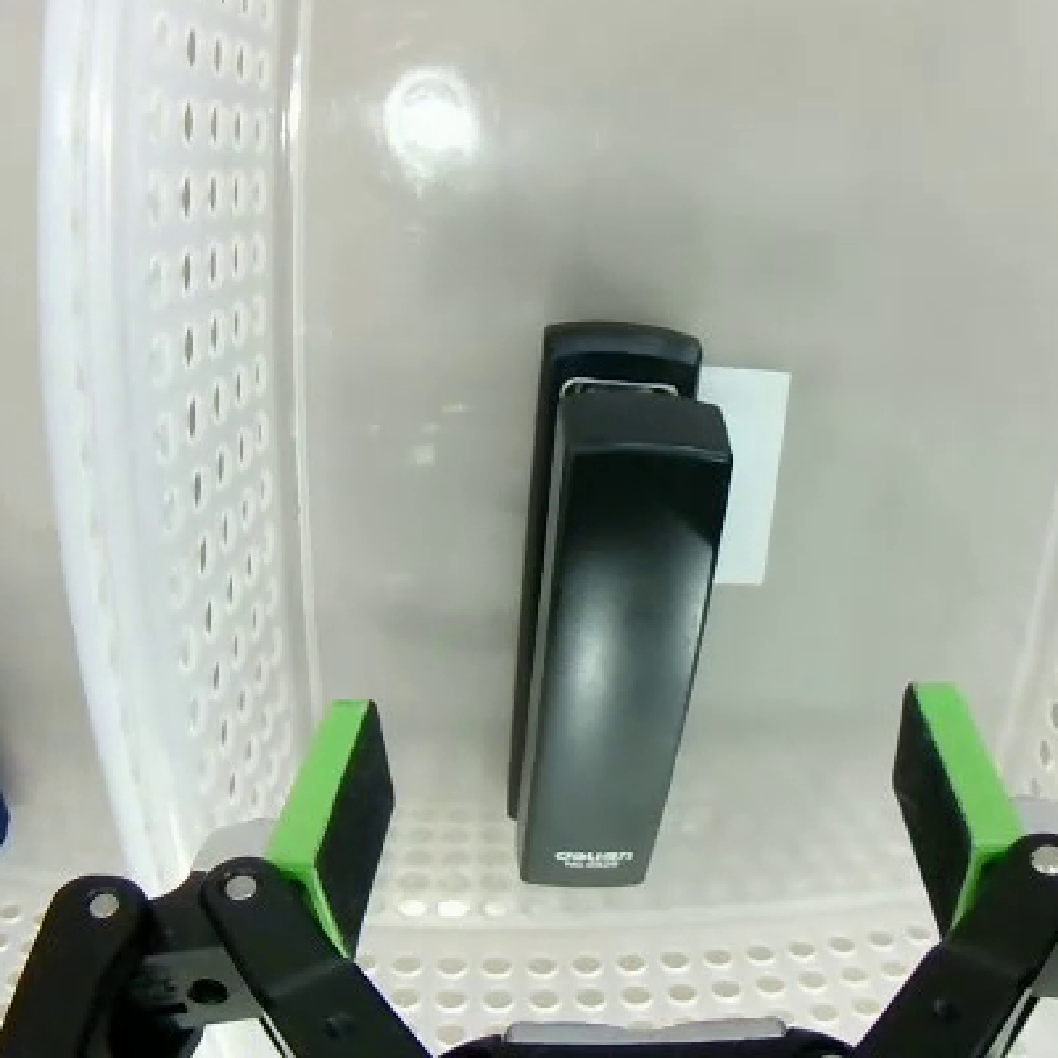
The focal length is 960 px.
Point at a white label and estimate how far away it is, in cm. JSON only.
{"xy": [753, 397], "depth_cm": 20.6}
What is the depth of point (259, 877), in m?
0.095
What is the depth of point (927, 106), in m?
0.193
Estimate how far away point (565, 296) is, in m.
0.196
